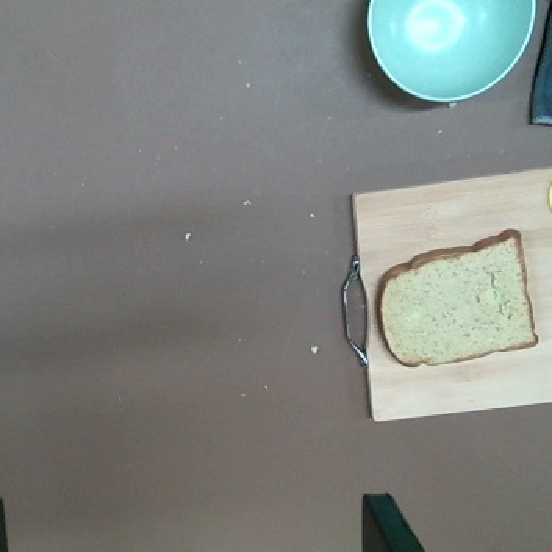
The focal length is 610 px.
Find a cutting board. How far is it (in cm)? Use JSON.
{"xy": [401, 224], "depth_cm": 56.9}
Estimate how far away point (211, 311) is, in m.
0.613
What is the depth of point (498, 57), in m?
0.501
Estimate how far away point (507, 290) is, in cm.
56.8
